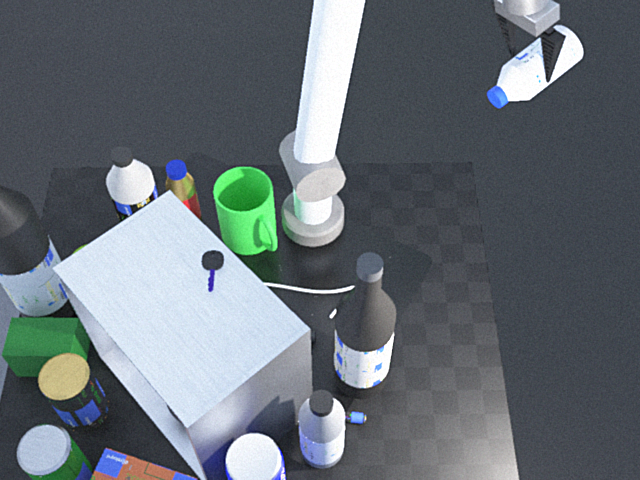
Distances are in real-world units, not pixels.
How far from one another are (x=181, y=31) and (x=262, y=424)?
173.7 centimetres

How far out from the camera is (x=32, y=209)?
1.045 metres

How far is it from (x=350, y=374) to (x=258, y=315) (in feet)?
0.674

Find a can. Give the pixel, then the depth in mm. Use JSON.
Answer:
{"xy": [74, 392], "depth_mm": 1021}

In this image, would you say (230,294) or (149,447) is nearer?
(230,294)

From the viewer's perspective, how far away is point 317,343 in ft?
3.914

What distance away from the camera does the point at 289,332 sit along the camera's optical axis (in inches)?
36.49

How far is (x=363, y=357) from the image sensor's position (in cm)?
103.1

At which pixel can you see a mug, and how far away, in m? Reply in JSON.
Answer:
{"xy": [244, 197], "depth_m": 1.298}

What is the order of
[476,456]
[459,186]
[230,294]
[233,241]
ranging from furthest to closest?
[459,186], [233,241], [476,456], [230,294]

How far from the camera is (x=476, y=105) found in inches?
90.22

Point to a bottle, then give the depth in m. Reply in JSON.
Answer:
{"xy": [364, 332], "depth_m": 0.983}

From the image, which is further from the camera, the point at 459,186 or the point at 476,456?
the point at 459,186

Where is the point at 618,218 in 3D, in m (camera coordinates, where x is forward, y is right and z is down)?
(2.068, 0.762, -0.055)

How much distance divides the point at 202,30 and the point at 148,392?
1597mm

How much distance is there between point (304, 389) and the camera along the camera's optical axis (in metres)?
1.050

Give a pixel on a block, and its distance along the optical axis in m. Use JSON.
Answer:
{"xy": [42, 342], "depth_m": 1.116}

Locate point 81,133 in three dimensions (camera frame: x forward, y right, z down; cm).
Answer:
(224.3, -67.2, -30.0)

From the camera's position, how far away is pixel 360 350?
1.016 meters

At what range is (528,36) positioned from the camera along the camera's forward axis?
245.0 cm

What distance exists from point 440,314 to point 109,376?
0.501 m
